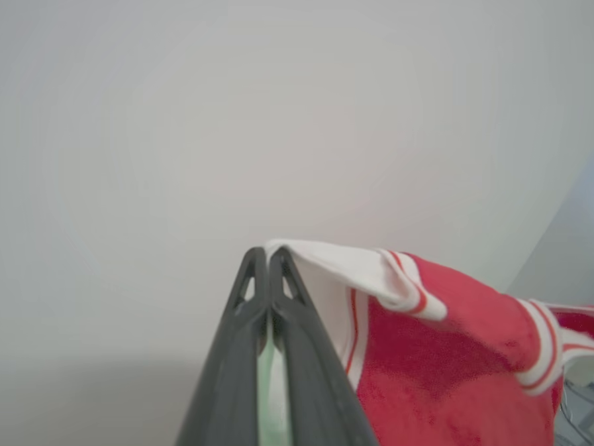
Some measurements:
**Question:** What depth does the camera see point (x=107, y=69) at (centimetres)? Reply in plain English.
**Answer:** Maybe 18.0 cm.

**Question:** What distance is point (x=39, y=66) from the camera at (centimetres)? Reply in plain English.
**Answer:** The camera is 16.8 cm from point (x=39, y=66).

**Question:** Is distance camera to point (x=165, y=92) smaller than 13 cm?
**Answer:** No.

